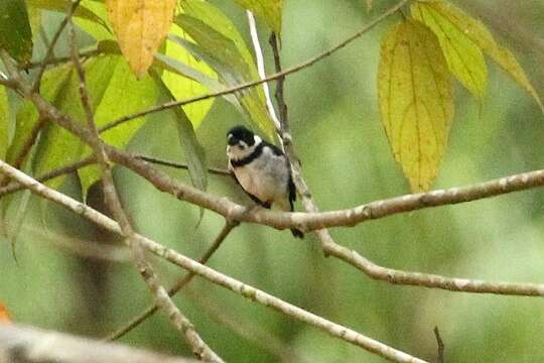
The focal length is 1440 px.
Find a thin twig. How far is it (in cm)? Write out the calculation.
Position in the image: (176, 285)
Opposite edges: (106, 340), (236, 225)
Size in pixels = √((236 − 106)² + (340 − 225)²) = 174 px
Actual size ≈ 12.3 cm
Distance from the camera = focal length × actual size ÷ size in pixels = 1440 × 12.3 ÷ 174 = 101.8 cm
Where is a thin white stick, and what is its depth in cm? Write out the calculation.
Position in the image: (262, 70)
Opposite edges: (248, 10), (282, 144)
Size in pixels = √((282 − 248)² + (144 − 10)²) = 138 px
Actual size ≈ 11.3 cm
Distance from the camera = focal length × actual size ÷ size in pixels = 1440 × 11.3 ÷ 138 = 117.9 cm
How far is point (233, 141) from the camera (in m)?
1.419
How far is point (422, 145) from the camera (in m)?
0.944
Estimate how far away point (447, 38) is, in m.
0.970
